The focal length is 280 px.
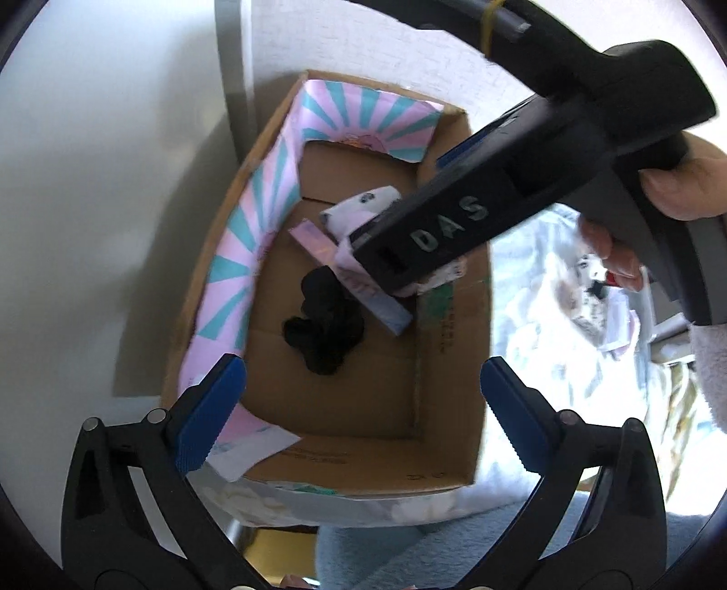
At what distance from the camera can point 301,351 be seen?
0.784 ft

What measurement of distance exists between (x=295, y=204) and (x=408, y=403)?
23.6 cm

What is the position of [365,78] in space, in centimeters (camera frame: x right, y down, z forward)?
(0.4, -22.7, 22.3)

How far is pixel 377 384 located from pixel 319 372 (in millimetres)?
58

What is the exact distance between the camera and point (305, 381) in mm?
241

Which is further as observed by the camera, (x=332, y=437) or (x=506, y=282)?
(x=506, y=282)

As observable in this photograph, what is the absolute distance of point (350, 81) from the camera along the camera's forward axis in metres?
0.23

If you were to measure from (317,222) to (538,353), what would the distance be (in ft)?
1.06

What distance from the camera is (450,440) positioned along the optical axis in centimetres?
18.7

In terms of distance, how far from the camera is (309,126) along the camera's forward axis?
28.3 centimetres

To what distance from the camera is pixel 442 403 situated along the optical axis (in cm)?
21.0

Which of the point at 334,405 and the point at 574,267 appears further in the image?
the point at 574,267

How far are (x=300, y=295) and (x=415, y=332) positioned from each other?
118 millimetres

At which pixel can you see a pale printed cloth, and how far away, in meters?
(545, 295), 0.334 meters

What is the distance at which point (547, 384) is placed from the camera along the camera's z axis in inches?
12.03

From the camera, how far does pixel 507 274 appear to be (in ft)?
1.08

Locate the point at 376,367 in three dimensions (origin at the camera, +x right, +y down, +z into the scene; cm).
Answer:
(1.4, 6.6, 25.7)

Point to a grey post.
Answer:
(232, 68)

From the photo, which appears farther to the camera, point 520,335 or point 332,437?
point 520,335
